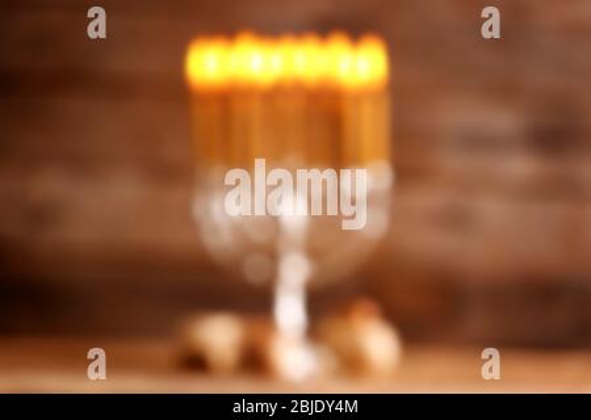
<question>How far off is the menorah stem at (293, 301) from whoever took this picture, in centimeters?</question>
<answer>Around 183.8 centimeters</answer>
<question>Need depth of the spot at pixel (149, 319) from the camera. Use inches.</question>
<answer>Around 82.5 inches</answer>
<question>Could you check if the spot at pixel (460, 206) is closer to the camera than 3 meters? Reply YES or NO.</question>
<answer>YES</answer>
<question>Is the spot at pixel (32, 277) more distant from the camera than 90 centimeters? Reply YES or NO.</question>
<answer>YES</answer>
